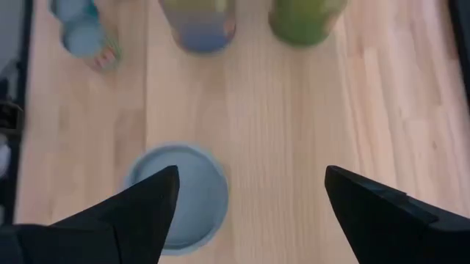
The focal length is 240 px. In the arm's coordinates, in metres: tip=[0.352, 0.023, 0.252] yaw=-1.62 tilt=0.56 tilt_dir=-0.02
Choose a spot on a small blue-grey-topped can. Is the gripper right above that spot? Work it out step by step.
Small blue-grey-topped can: at (67, 11)
Spot straight below the gripper: (246, 178)
Error right in the image ~ -0.285 m
Error up in the image ~ 0.267 m
Image right, in the arm's axes = (cos(yaw), sin(yaw)) = (cos(-1.62), sin(-1.62)) = (-0.049, -0.999)
Image up, in the arm's axes = (-sin(yaw), cos(yaw)) = (0.999, -0.049)
Move = error right * image right + error up * image up = -0.285 * (-0.049, -0.999) + 0.267 * (0.999, -0.049) = (0.281, 0.272) m
New position = tip + move = (0.352, 0.023) + (0.281, 0.272) = (0.633, 0.295) m
Length of the move = sqrt(0.281**2 + 0.272**2) = 0.391 m
Lined up (within 0.02 m)? 0.391 >= 0.02, so no
